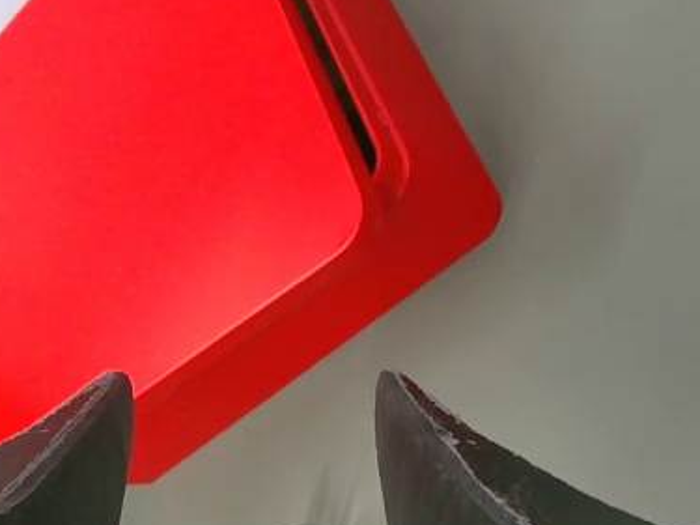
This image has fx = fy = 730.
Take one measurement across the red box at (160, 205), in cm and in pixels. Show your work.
Real span ≈ 20.7 cm
Edge pixels: (20, 13), (288, 380)
Span in pixels = √((288 − 20)² + (380 − 13)²) = 454 px
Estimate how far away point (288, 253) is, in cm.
23.0
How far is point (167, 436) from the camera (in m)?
0.324
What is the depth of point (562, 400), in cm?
22.7
